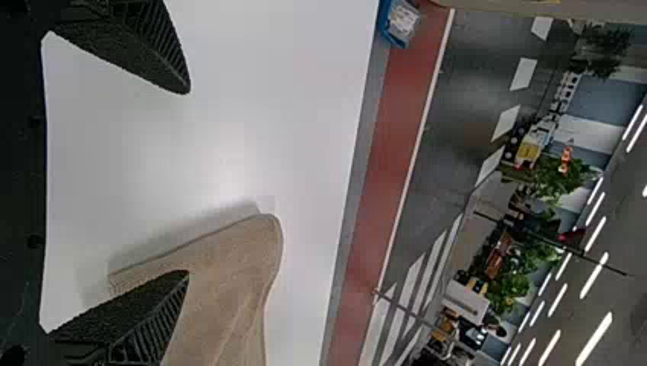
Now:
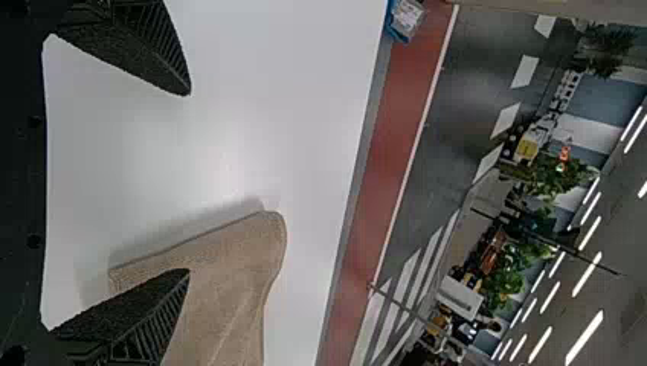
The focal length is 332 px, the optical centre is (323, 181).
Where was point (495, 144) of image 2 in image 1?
[496, 146]
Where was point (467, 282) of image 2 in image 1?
[473, 287]
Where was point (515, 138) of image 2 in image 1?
[516, 140]
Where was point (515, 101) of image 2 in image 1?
[514, 103]
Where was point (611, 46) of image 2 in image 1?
[609, 47]
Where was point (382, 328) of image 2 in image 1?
[388, 334]
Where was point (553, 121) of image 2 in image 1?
[553, 122]
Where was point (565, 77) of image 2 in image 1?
[564, 78]
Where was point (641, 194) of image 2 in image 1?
[645, 193]
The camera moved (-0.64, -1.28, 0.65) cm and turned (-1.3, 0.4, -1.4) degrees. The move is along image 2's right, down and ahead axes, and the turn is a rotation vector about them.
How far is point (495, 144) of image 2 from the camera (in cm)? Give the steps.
Same point in image 1: (496, 146)
Lens distortion: small
Corrected for the turn = (496, 146) rotated by (1.3, -0.4, 1.4) degrees = (494, 143)
Parallax in x = 494 − 495 = -1 px, too small to triangulate
Depth ≈ 623.0 cm
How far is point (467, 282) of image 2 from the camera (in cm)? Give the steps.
Same point in image 1: (473, 287)
Lens distortion: small
Corrected for the turn = (473, 287) rotated by (1.3, -0.4, 1.4) degrees = (467, 282)
Parallax in x = 467 − 467 = 0 px, too small to triangulate
Depth ≈ 743.8 cm
